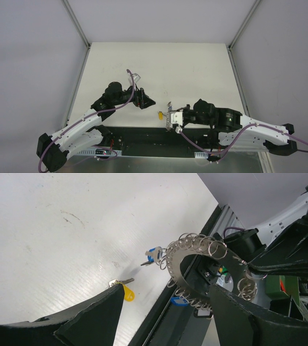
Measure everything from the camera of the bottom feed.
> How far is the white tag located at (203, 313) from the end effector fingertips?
Distance is 16.0 centimetres.
